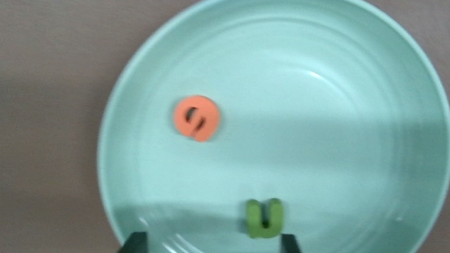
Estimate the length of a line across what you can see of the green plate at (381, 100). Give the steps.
Physical size ≈ 19.5 cm
Edge pixels: (104, 207), (443, 88)
Size in pixels = √((443 − 104)² + (207 − 88)²) = 359 px
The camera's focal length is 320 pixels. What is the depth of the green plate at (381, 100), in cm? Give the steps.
Depth = focal length × physical size ÷ size in pixels = 320 × 19.5 ÷ 359 = 17.4 cm
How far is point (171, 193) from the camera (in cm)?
19.3
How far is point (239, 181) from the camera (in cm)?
19.6
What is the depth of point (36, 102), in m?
0.183
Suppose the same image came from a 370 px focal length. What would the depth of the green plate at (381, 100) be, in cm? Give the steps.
Depth = focal length × physical size ÷ size in pixels = 370 × 19.5 ÷ 359 = 20.1 cm
